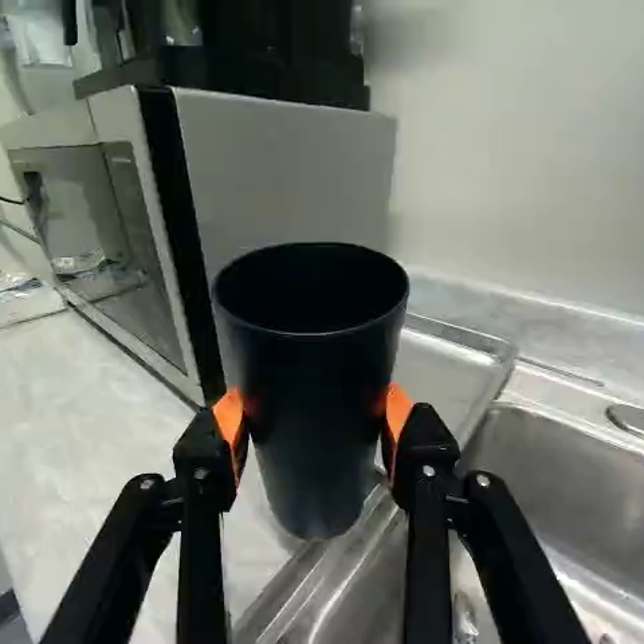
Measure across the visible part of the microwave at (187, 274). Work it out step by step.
Real size ~ 29.3 cm
Edges: (179, 392), (200, 92)
Apparent size = sqrt((200 - 179)**2 + (392 - 92)**2) = 301 px
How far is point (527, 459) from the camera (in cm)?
40.5
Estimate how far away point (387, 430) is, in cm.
14.7
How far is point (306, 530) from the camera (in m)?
0.176
